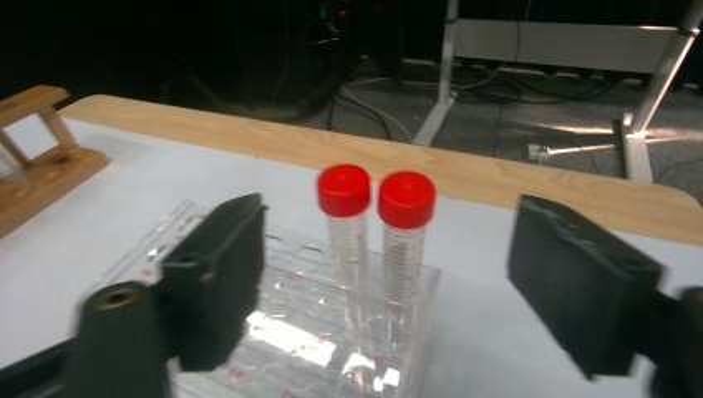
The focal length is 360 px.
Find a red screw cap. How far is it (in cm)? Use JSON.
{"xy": [345, 179], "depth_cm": 13.4}
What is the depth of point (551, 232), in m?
0.077
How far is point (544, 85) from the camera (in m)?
1.746
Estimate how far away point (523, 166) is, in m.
0.365
